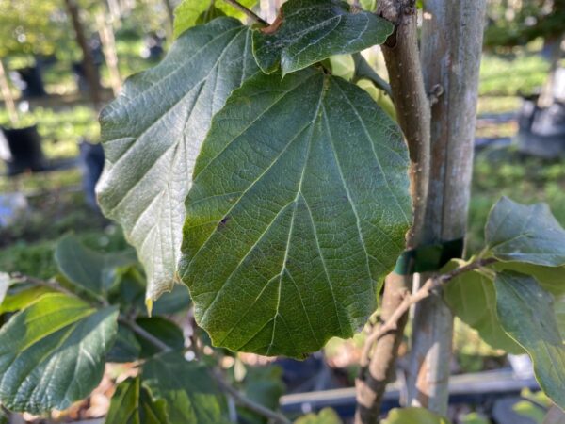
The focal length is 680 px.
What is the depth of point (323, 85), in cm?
28.4
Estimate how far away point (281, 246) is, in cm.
27.8
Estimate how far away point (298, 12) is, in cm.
28.0
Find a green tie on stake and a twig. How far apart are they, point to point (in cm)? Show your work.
Green tie on stake: at (428, 257), depth: about 31.2 cm
Twig: at (415, 300), depth: about 31.6 cm
Gap across the image: about 2.1 cm
Depth gap = 31.6 - 31.2 = 0.4 cm
Straight-line distance = sqrt(gap across the image^2 + depth gap^2) = sqrt(2.1^2 + 0.4^2) = 2.1 cm
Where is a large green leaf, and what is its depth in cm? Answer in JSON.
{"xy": [293, 213], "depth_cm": 27.7}
